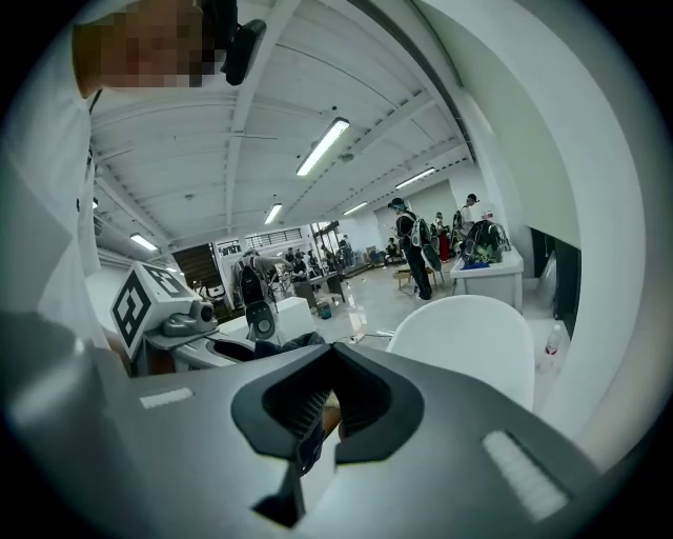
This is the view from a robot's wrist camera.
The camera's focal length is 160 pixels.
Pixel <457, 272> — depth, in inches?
About 36.7 in
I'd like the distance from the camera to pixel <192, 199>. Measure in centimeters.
About 221.0 cm
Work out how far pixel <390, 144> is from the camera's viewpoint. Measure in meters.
About 2.518 m
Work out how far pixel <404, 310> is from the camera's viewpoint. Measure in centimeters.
About 233.7 cm
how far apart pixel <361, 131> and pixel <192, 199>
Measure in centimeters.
About 317.6 cm
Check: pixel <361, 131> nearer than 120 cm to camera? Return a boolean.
False
